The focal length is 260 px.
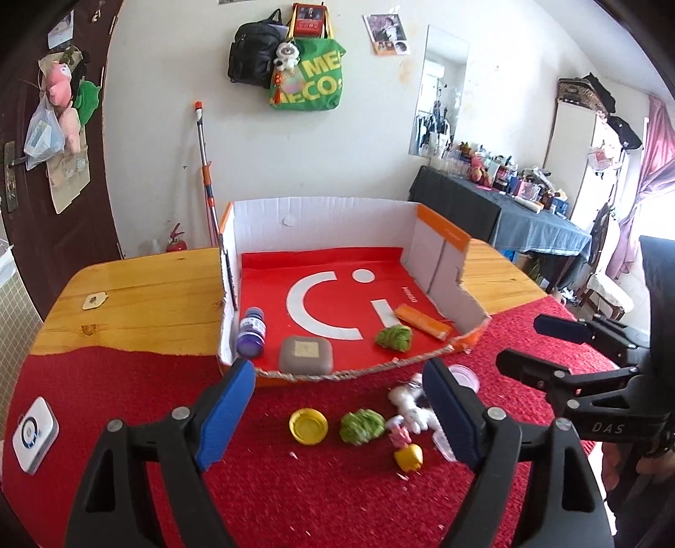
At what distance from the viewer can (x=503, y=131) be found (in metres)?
1.290

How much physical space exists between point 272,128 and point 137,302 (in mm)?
1112

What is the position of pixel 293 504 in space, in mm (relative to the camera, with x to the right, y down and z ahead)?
(-34, 161, 145)

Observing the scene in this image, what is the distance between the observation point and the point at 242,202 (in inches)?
12.31

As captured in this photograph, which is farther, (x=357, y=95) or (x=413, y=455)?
(x=357, y=95)

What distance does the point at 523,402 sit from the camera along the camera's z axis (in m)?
0.227

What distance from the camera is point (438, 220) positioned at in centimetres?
33.5

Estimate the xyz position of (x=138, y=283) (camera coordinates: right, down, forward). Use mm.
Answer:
(-323, -13, 328)

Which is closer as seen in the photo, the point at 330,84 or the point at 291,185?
the point at 330,84

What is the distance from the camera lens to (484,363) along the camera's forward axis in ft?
0.909

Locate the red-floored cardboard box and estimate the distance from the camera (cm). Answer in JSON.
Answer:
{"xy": [320, 218], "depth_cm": 36.2}

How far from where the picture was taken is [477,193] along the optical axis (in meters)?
0.981

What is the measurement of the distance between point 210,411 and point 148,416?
189 millimetres

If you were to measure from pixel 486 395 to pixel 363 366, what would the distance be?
0.145 m

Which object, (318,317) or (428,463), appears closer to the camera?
(428,463)

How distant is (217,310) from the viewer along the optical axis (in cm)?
30.9

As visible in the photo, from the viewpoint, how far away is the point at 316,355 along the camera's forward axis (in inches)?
9.09

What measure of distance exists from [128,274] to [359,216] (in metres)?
0.410
